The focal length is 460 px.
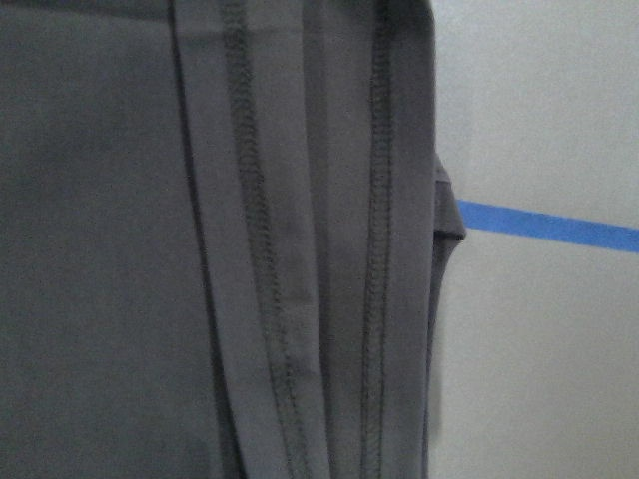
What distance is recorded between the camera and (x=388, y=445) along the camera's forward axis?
0.530ft

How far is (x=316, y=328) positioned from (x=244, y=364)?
2.6cm

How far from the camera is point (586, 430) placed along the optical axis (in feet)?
0.61

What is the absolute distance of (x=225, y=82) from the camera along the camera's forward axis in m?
0.15

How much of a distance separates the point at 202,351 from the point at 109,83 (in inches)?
3.46

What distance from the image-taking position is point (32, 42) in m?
0.14

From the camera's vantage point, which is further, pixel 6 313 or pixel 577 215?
pixel 577 215

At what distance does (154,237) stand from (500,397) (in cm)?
13.8

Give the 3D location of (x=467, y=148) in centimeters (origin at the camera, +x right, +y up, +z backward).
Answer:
(5.5, 3.3, -17.2)

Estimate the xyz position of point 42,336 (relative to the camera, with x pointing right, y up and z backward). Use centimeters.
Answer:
(-8.2, -2.9, -13.5)

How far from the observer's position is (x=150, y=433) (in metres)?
0.14

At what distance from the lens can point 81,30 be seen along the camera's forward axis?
13.9cm

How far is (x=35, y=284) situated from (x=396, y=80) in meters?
0.13

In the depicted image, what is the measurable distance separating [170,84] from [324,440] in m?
0.13

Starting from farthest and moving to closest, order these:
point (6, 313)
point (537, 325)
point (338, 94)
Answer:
point (537, 325) → point (338, 94) → point (6, 313)

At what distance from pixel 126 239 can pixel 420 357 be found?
4.14 inches

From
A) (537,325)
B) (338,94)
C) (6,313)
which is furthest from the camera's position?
(537,325)

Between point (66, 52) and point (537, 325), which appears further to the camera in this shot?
point (537, 325)

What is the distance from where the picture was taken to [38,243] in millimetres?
135

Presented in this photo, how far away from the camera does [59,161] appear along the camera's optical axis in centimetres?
13.7

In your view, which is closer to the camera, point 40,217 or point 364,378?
point 40,217

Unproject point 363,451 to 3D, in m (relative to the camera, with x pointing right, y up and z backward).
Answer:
(0.015, -0.074, -0.160)

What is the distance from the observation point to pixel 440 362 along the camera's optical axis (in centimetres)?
16.8
